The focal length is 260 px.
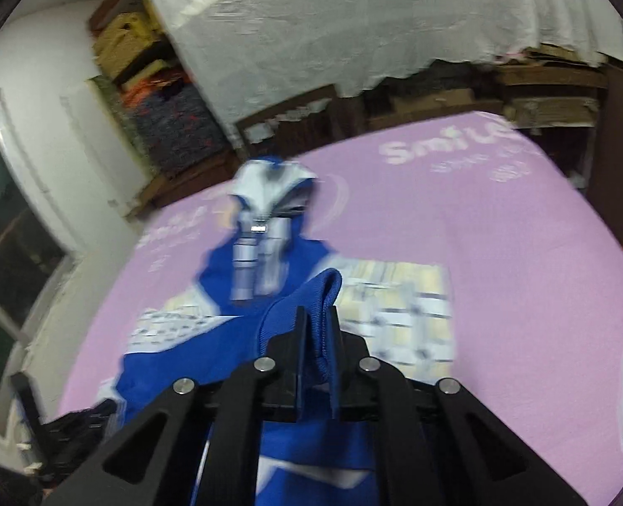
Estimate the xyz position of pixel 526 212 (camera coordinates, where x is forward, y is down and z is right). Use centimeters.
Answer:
(21.0, -4.5, 23.9)

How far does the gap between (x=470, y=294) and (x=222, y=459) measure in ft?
0.685

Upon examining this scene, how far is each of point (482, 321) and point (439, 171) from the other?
23.0cm

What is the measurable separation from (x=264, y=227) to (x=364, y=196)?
0.140 meters

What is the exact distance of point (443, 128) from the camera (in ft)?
1.244

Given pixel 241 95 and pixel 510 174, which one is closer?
pixel 510 174

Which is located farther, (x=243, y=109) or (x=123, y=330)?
(x=243, y=109)

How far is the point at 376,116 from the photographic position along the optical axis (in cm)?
95.6

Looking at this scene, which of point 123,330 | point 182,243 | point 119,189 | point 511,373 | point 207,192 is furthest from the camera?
point 119,189

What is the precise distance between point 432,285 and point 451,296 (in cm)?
1.9

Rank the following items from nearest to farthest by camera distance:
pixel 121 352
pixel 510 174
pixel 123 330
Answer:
pixel 510 174 → pixel 121 352 → pixel 123 330

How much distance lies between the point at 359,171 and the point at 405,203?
115mm

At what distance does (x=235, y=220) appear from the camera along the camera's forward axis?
0.430 metres

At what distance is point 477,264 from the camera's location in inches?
7.92

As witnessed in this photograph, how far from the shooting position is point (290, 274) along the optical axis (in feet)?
0.851

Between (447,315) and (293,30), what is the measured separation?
0.972m

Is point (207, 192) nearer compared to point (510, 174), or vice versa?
point (510, 174)

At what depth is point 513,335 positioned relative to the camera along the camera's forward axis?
0.143 m

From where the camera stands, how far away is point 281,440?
0.150 metres

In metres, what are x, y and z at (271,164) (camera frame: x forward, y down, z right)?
(0.413, -0.149, -0.067)

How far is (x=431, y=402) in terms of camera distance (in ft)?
0.208

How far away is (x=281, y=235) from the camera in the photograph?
283 millimetres

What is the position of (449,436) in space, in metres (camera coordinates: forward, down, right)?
(0.048, 0.049, 0.036)
